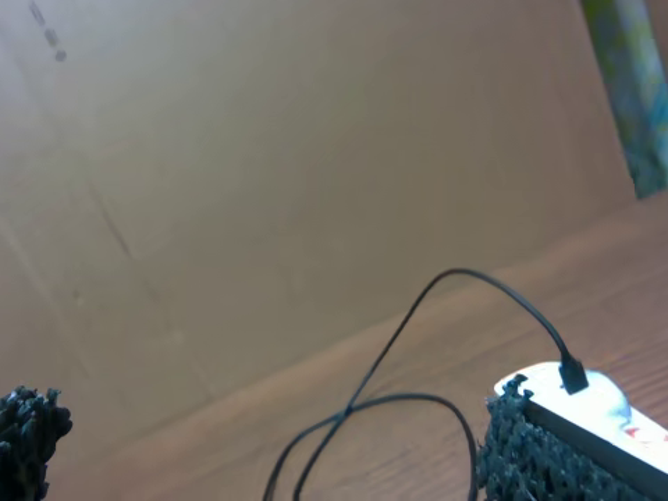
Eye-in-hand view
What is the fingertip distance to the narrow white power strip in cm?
29

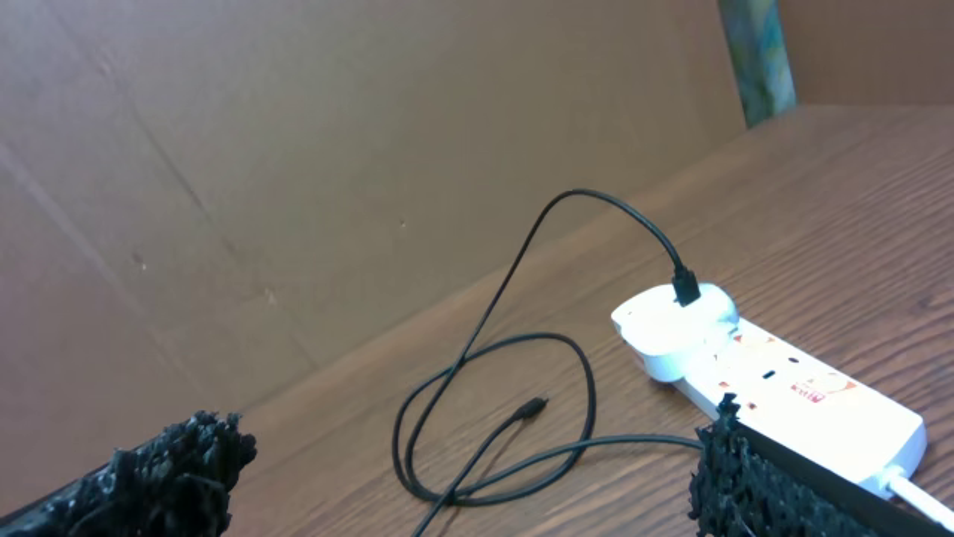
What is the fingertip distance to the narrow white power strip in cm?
25

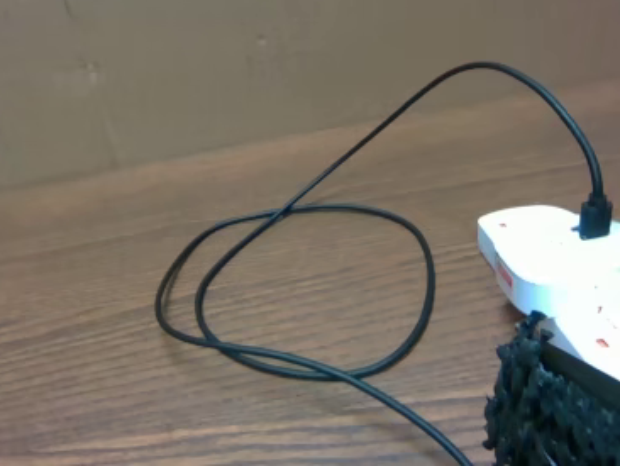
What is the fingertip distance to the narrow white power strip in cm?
25

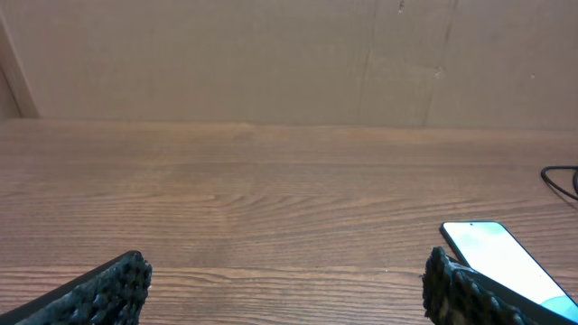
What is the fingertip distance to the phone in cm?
32

